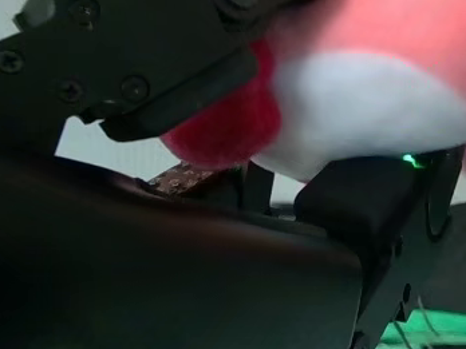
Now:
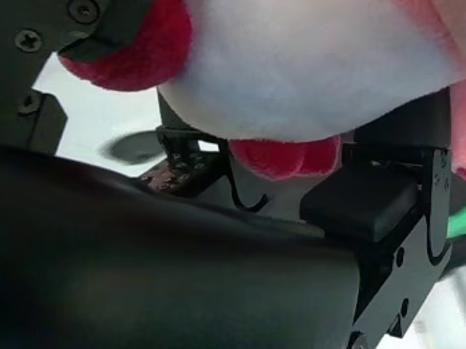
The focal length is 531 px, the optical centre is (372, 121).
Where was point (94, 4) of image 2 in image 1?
on the gripper
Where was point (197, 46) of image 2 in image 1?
moved
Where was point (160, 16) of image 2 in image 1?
moved
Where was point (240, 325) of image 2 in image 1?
on the gripper
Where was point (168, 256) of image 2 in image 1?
on the gripper
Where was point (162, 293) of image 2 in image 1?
on the gripper
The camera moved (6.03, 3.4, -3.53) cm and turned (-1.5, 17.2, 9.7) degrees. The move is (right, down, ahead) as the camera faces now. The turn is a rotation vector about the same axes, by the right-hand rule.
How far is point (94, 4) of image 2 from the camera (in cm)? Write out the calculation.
Match in image 1: it moves with the camera, so can't triangulate
Depth ≈ 6.9 cm
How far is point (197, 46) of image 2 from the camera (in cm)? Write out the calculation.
Match in image 1: it moved, so can't triangulate
Depth ≈ 8.3 cm
